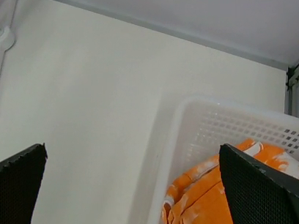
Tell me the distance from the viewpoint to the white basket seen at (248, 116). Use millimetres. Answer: Estimated at 446 mm.
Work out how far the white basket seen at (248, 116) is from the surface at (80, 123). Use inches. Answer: Looks like 11.0 in.
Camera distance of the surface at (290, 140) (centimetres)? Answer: Somewhere near 46.4 cm.
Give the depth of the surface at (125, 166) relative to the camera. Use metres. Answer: Roughly 0.480 m from the viewpoint.
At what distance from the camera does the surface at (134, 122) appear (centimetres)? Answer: The depth is 52.1 cm.
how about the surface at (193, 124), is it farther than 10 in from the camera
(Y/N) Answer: Y.
